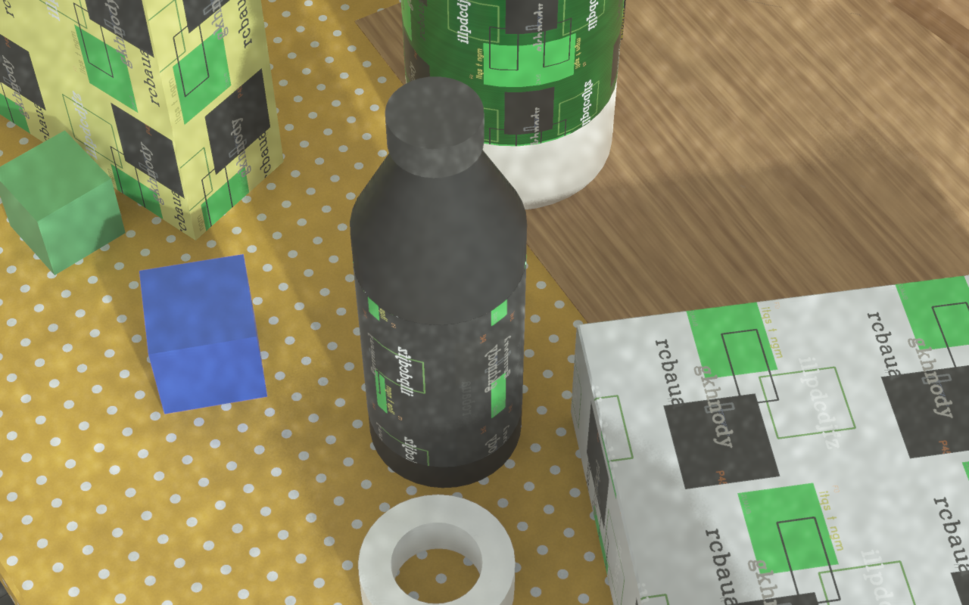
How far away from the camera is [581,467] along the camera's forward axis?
2.139ft

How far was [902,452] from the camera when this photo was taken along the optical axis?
0.587 metres

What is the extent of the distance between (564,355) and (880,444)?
0.465 feet

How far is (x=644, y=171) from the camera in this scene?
73.9 centimetres

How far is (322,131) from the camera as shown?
0.754m

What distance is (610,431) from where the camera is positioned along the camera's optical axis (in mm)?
592

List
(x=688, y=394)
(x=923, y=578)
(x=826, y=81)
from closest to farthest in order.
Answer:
(x=923, y=578), (x=688, y=394), (x=826, y=81)

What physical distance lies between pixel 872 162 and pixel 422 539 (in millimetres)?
265

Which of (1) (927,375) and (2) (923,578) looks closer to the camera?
(2) (923,578)

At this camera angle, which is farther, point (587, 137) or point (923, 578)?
point (587, 137)

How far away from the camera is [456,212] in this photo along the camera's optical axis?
0.539m

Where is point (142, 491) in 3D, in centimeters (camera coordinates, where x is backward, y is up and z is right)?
(-64.6, -7.0, -12.7)

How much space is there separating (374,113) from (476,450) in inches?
7.63

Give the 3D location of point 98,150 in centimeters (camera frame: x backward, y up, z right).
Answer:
(-71.9, 6.3, -16.0)

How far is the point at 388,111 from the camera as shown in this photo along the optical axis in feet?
1.728

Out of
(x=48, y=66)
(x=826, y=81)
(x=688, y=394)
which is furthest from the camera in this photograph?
(x=826, y=81)

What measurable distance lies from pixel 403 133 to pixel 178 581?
0.661 ft

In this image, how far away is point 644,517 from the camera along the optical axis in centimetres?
57.2

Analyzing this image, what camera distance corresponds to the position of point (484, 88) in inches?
26.38

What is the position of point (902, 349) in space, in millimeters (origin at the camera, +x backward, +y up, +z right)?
(-612, -17, 147)

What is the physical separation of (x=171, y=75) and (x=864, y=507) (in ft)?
0.966

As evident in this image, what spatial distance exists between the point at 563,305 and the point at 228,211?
0.483 ft

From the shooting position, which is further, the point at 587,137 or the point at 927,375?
the point at 587,137
